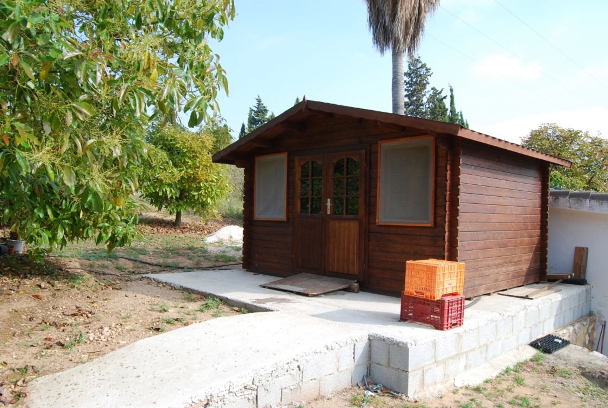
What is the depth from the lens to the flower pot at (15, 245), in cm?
756.6
